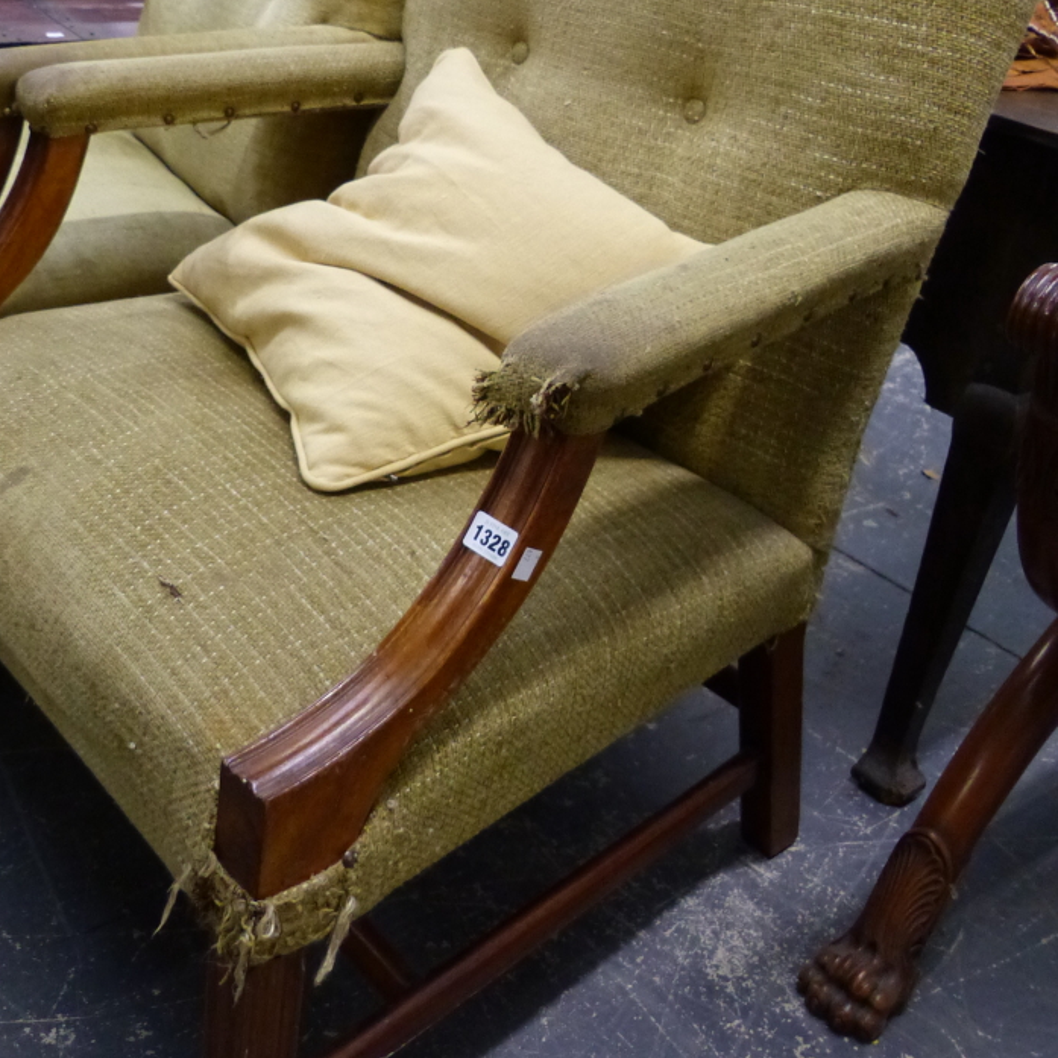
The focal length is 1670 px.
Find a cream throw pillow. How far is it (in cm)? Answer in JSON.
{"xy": [440, 269], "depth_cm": 134.0}
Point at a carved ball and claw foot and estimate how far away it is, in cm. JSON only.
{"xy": [882, 941], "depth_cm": 144.2}
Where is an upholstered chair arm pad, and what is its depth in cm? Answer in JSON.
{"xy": [705, 311], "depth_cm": 108.3}
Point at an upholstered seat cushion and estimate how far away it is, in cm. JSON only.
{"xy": [277, 579], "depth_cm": 116.7}
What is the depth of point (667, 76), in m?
1.415
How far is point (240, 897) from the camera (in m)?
1.052
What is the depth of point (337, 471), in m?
1.257
